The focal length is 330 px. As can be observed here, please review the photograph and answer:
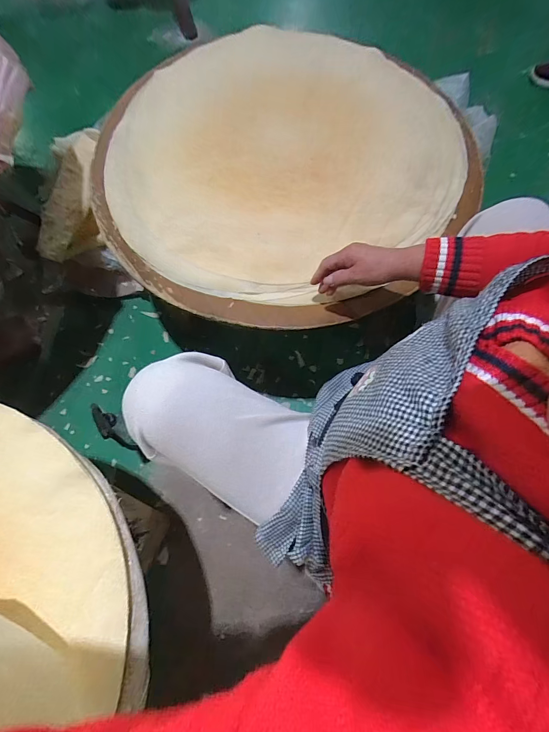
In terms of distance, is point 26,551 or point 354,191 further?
point 354,191

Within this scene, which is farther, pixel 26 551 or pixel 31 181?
pixel 31 181

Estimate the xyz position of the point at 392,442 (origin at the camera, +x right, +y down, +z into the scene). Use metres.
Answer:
(0.098, 0.063, 0.276)

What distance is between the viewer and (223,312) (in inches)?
22.01

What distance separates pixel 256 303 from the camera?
1.839 feet

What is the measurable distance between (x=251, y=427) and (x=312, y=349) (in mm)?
505

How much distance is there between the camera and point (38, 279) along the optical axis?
37.35 inches

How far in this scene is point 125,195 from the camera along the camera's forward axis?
0.61m

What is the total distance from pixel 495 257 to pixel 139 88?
816 mm

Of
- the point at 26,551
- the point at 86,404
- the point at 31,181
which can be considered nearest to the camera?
the point at 26,551

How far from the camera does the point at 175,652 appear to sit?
0.71 meters

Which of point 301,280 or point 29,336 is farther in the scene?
point 29,336

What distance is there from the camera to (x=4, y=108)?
532 millimetres

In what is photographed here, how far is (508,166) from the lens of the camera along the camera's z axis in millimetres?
1063

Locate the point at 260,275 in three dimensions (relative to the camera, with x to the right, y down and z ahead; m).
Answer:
(-0.023, -0.153, 0.562)

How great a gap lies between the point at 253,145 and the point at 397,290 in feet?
1.34

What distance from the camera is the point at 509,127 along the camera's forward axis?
3.573 feet

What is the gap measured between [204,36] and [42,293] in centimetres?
121.8

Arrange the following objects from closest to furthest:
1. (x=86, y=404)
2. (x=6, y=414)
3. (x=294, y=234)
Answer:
(x=6, y=414) < (x=294, y=234) < (x=86, y=404)

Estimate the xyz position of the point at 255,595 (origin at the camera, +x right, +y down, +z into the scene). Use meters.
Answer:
(-0.039, 0.486, 0.702)

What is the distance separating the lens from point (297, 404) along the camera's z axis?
83.4 centimetres

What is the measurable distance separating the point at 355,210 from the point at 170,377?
1.434 feet

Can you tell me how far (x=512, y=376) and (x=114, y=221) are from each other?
67.1 cm
